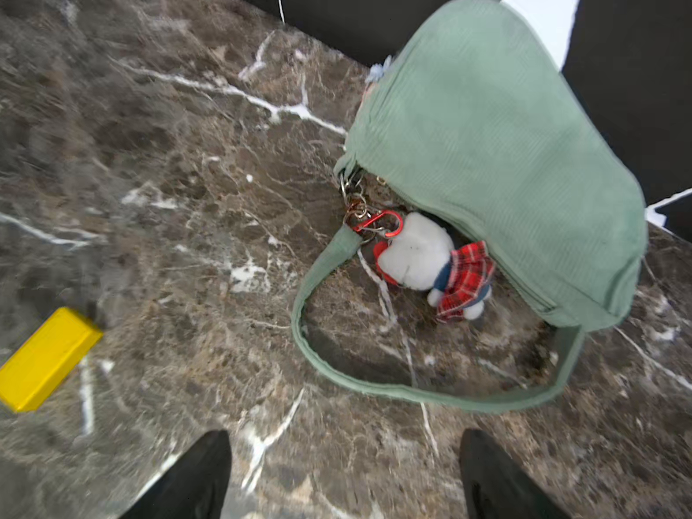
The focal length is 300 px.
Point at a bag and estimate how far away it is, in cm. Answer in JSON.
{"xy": [473, 129], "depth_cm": 21.0}
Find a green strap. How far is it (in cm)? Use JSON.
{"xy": [517, 399], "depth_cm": 21.9}
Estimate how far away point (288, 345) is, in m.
0.23
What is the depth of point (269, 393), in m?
0.22
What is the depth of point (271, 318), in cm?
23.1
